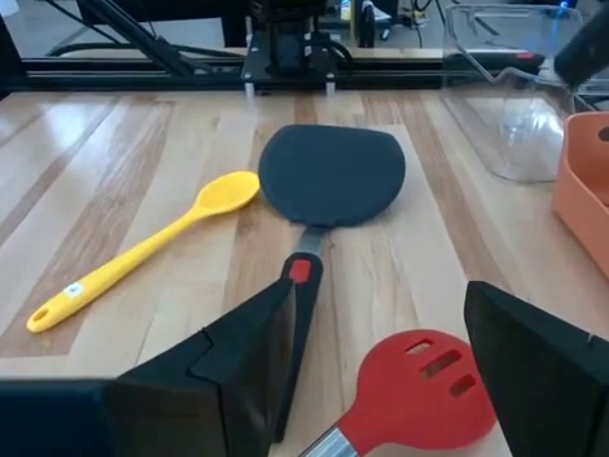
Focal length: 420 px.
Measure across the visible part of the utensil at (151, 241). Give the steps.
True span ≈ 19.6 cm
Opposite edges: (29, 319), (255, 175)
Apparent span = √((255 − 29)² + (319 − 175)²) = 268 px
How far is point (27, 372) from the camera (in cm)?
24.4
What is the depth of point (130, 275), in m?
0.304
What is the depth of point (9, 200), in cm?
36.8
